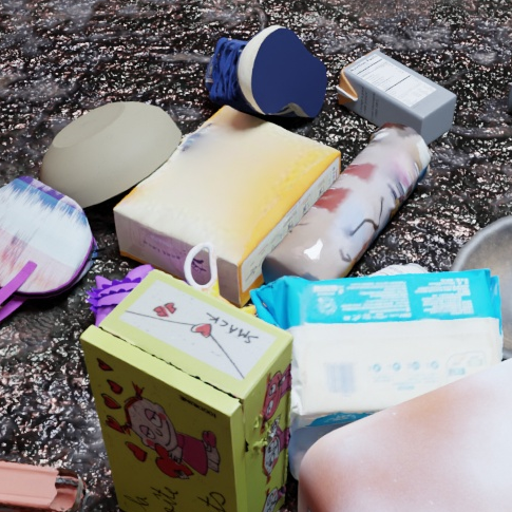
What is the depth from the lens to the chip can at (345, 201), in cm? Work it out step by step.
Edges: (405, 126), (270, 281)
Actual size parallel to the image plane ≈ 20.5 cm
Size in pixels = √((405 - 270)² + (281 - 126)²) = 206 px
Focal length ≈ 970 px
Depth = focal length × actual size / size in pixels = 970 × 20.5 / 206 = 96.5 cm
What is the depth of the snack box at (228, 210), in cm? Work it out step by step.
Edges: (272, 122), (165, 272)
Actual size parallel to the image plane ≈ 18.4 cm
Size in pixels = √((272 - 165)² + (272 - 122)²) = 184 px
Depth = focal length × actual size / size in pixels = 970 × 18.4 / 184 = 97.0 cm
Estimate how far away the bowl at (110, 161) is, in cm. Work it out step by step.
Edges: (52, 188), (166, 112)
Actual size parallel to the image plane ≈ 13.8 cm
Size in pixels = √((166 - 52)² + (188 - 112)²) = 137 px
Depth = focal length × actual size / size in pixels = 970 × 13.8 / 137 = 97.7 cm
